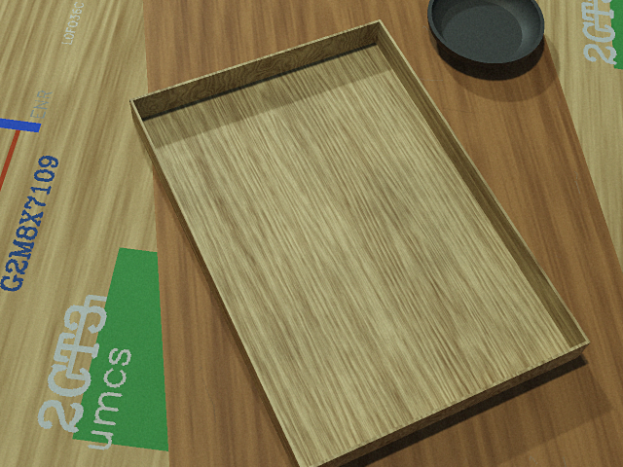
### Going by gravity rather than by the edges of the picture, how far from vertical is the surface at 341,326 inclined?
90 degrees

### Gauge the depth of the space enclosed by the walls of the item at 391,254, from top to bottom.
1.8 centimetres

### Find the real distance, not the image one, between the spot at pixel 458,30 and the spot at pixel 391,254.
16.7 centimetres

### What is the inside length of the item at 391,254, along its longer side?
22.6 centimetres

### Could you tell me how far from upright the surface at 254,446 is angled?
90 degrees

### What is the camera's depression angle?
60 degrees

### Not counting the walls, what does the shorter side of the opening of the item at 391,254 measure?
15.6 centimetres

